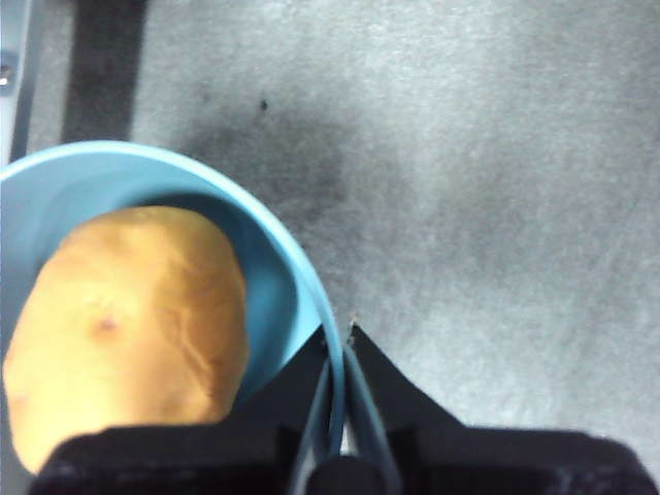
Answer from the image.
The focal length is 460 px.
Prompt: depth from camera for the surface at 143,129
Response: Looks like 7.4 in.

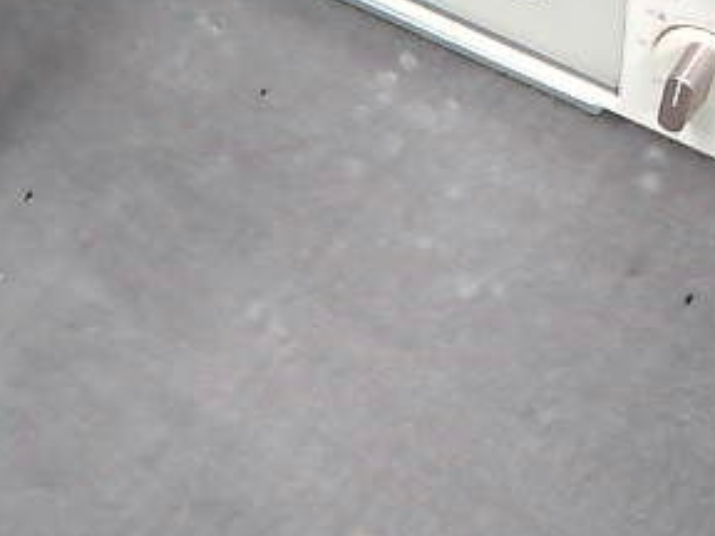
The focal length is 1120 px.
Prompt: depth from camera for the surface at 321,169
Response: Looks like 20.2 in.

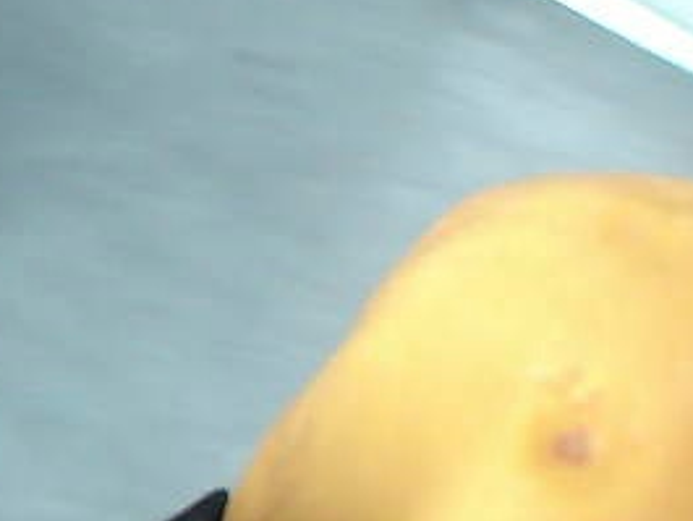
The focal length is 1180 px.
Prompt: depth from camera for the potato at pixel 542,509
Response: Looks like 3.5 in.

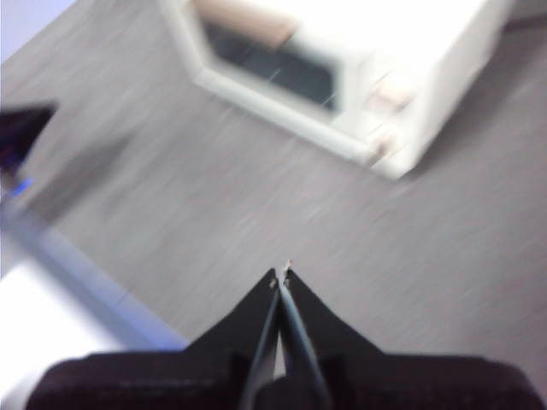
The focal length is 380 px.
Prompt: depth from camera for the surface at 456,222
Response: Looks like 18.2 in.

